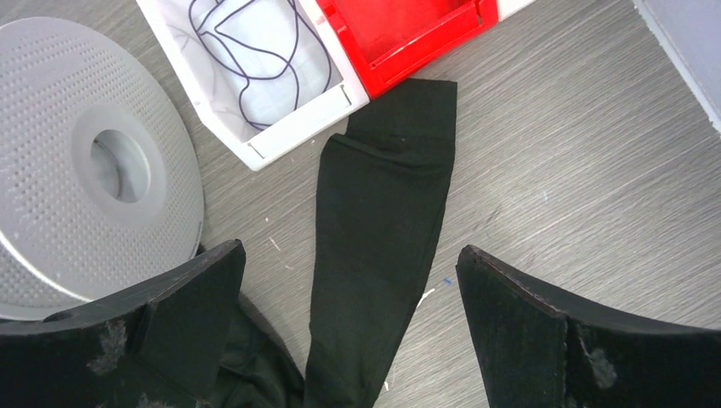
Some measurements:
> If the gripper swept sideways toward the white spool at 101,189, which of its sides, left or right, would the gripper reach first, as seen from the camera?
right
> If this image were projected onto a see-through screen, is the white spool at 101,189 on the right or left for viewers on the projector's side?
left
